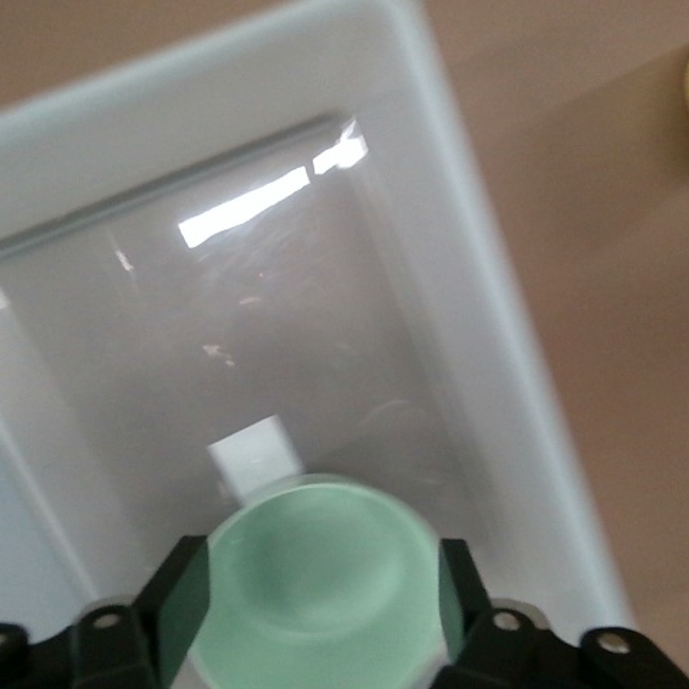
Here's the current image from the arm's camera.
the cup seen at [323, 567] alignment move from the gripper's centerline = Left 0.009 metres, down 0.066 metres.
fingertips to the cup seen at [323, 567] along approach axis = 0.129 metres.
